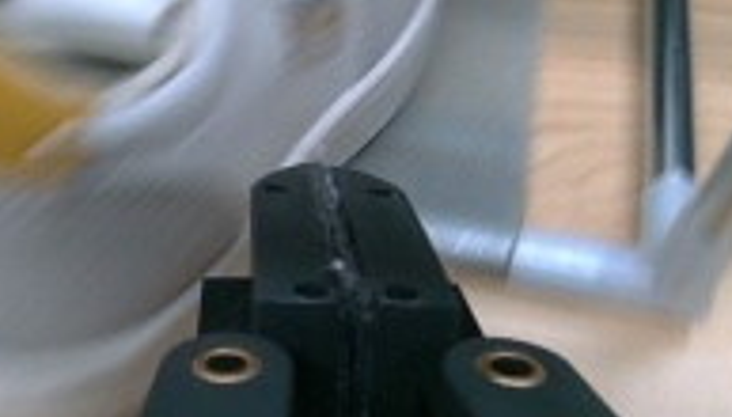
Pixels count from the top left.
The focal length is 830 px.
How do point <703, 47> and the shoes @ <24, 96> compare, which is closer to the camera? Closer: the shoes @ <24, 96>
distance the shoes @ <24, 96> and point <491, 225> Close to 4.1 in.
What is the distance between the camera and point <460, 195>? About 6.8 in.
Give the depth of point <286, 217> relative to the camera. It's roughly 3.6 in from the lens.
